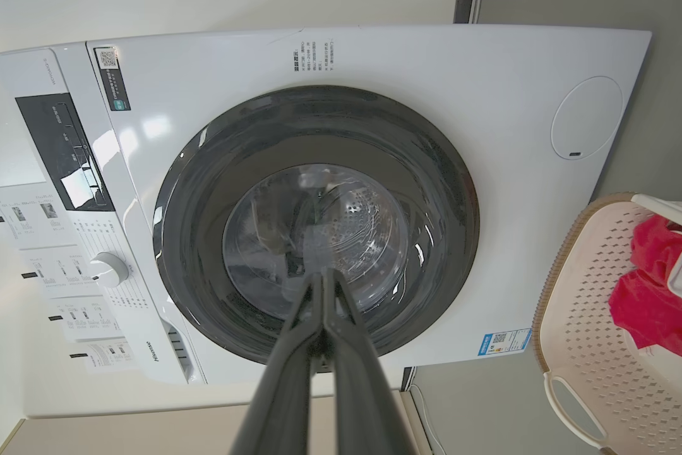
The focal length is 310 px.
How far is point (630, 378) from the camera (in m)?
0.39
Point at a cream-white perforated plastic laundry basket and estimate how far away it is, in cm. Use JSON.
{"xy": [650, 397], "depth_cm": 37.1}
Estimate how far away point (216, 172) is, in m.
0.38
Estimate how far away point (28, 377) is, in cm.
118.2
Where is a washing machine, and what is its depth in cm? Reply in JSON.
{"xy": [381, 152], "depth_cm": 37.9}
